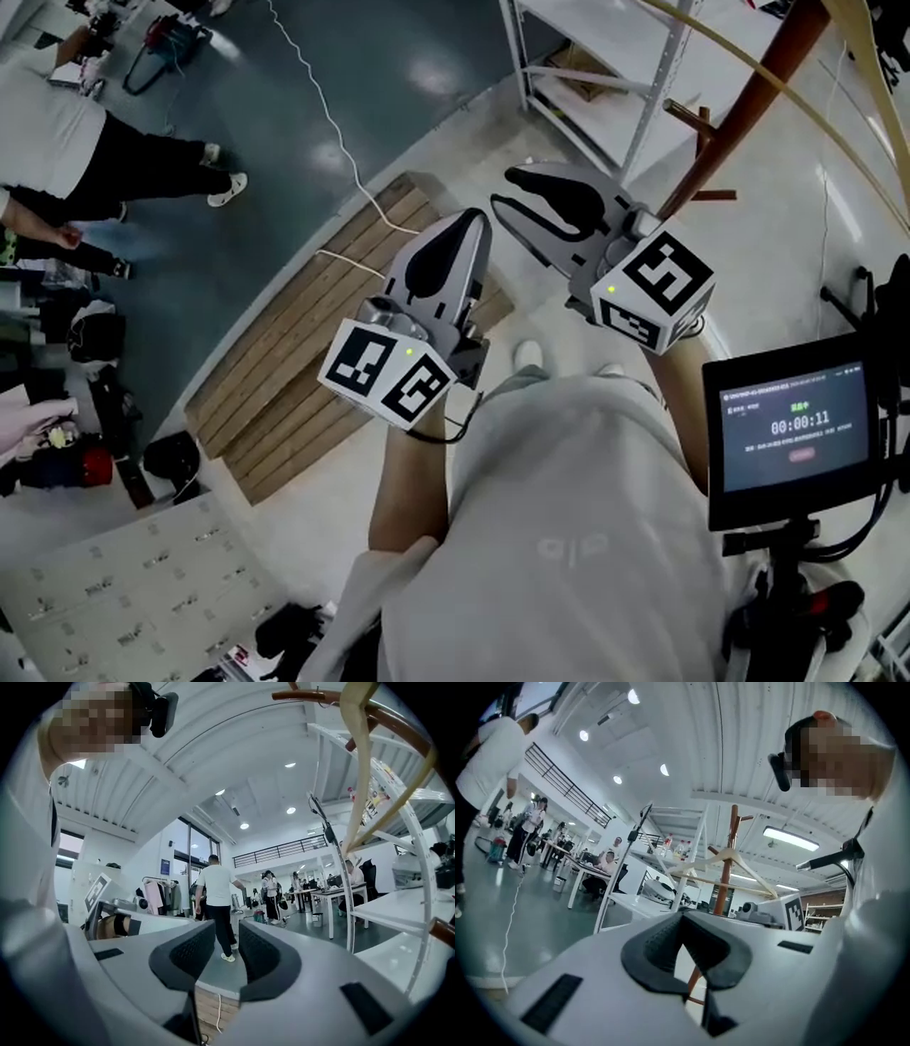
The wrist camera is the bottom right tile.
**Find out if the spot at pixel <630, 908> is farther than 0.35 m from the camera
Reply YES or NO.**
YES

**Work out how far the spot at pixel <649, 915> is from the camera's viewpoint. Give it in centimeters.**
70.5 cm

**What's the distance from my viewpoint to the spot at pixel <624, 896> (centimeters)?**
96.4 cm

